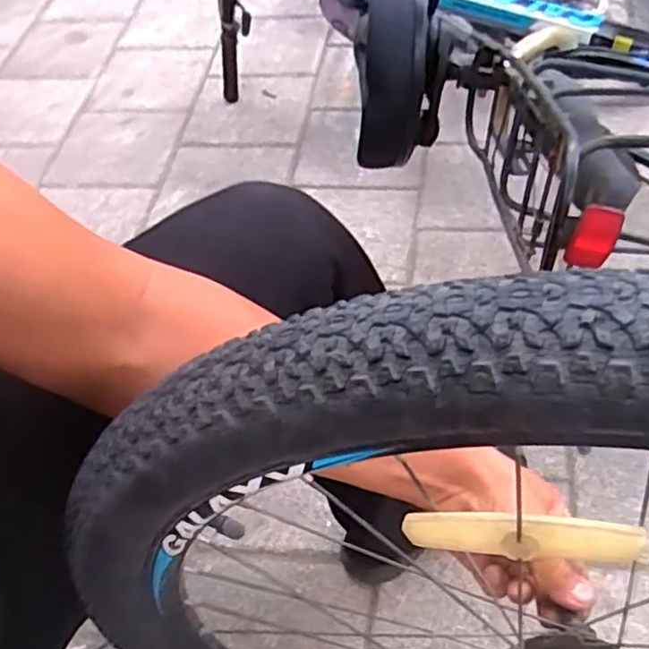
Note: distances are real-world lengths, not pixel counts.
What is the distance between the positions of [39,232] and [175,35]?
1.535m

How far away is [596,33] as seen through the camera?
1.106m

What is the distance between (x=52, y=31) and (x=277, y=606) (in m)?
1.556

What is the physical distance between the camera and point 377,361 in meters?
0.220

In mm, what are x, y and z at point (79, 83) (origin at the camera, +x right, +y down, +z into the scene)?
(-512, -485, 1685)

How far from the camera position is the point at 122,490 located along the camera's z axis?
30.7 centimetres

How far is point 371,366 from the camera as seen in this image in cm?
22.0

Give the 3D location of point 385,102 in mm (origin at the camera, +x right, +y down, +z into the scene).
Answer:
(77, -246, 862)

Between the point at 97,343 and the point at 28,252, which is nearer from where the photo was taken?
the point at 28,252

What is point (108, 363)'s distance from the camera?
15.09 inches

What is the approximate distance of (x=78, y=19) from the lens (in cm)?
187.1

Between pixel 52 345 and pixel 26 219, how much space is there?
0.063m

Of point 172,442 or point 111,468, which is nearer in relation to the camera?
point 172,442

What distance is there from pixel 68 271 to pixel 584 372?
254 millimetres

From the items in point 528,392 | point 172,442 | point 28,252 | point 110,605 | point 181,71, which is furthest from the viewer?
point 181,71

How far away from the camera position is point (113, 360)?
38.3cm

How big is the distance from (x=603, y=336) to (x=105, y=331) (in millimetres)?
265

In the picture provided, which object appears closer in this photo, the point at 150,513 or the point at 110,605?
the point at 150,513

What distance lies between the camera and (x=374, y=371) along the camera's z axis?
0.219 meters

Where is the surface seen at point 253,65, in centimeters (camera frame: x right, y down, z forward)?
(-14.1, -53.7, 167.6)

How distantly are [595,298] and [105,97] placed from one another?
1.571 m

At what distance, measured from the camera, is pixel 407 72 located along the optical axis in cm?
83.2

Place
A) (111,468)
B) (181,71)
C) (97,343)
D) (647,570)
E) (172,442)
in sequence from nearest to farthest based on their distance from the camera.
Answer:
(172,442), (111,468), (97,343), (647,570), (181,71)
